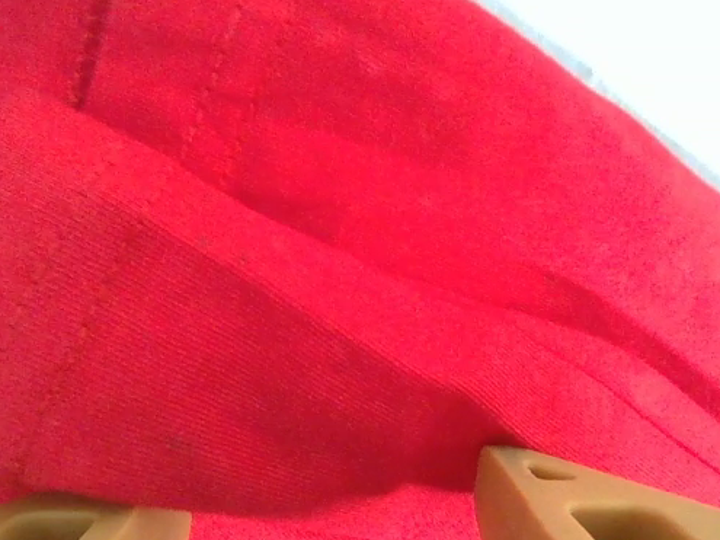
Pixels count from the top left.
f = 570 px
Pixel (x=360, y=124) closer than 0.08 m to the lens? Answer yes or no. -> no
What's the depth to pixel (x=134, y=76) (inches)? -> That's 3.8 in.
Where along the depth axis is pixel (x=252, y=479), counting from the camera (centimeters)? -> 7.6 cm, roughly.
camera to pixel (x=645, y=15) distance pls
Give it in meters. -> About 0.110 m from the camera.
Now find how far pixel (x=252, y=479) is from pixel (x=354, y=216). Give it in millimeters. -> About 55 mm.
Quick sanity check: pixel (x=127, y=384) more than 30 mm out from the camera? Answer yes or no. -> yes
